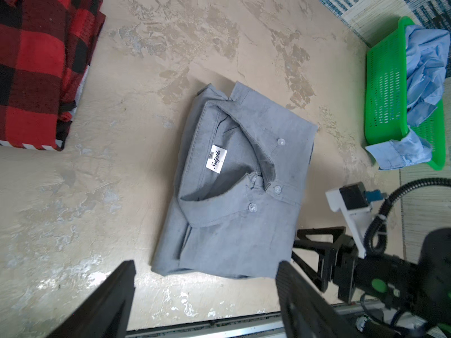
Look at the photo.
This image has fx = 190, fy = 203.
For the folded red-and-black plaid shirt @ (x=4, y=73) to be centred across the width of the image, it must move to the right.
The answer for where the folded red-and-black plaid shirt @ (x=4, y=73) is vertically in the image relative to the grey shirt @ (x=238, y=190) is up.
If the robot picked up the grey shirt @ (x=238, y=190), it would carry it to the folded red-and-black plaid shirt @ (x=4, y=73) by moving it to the left in the frame.
